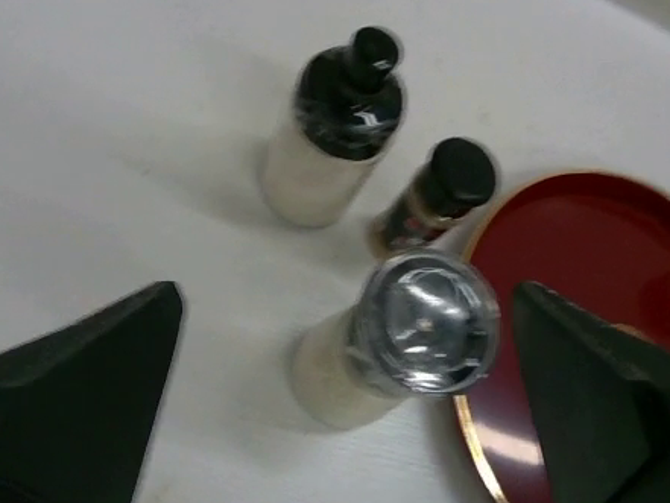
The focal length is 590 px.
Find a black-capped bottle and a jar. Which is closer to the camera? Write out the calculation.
Black-capped bottle: at (341, 123), depth ≈ 29.1 cm
Jar: at (420, 335), depth ≈ 23.4 cm
Depths: 23.4 < 29.1
Closer to the camera: jar
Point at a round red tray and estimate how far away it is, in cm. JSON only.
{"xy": [602, 237], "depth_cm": 46.0}
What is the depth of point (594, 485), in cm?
9.5
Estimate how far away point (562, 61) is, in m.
0.531
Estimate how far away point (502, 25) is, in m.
0.524
